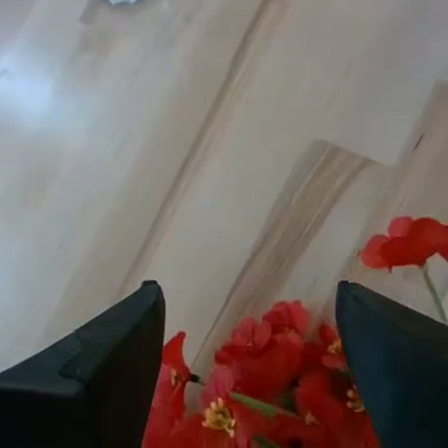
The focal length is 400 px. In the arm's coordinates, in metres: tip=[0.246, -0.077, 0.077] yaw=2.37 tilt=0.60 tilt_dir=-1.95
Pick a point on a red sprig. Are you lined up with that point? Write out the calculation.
Red sprig: at (268, 375)
Going straight down, the gripper lands at: (283, 302)
Gap right in the image ≈ -0.004 m
Gap up in the image ≈ -0.029 m
Image right, in the arm's axes = (cos(yaw), sin(yaw)) = (cos(2.37), sin(2.37)) = (-0.717, 0.697)
Image up, in the arm's axes = (-sin(yaw), cos(yaw)) = (-0.697, -0.717)
Move = gap right * image right + gap up * image up = -0.004 * (-0.717, 0.697) + (-0.029) * (-0.697, -0.717) = (0.023, 0.018) m
New position = tip + move = (0.246, -0.077) + (0.023, 0.018) = (0.269, -0.059) m
Distance to move = sqrt(0.023^2 + 0.018^2) = 0.029 m
Lined up (within 0.02 m)? 0.029 >= 0.02, so no
